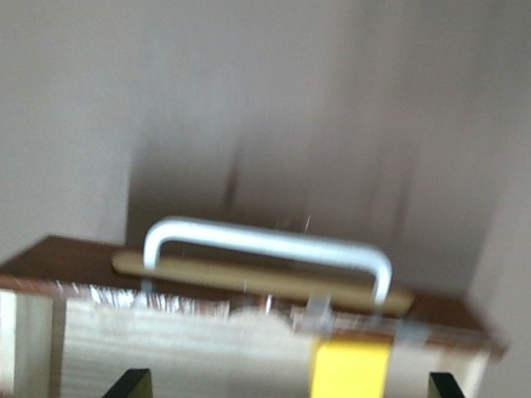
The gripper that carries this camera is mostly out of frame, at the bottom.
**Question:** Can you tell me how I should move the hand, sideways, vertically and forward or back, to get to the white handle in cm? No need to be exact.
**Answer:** 2 centimeters left, 2 centimeters up and 16 centimeters forward

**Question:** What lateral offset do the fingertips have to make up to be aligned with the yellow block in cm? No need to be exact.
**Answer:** 3 centimeters right

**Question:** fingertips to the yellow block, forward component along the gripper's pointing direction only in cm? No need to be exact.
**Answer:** 18 centimeters

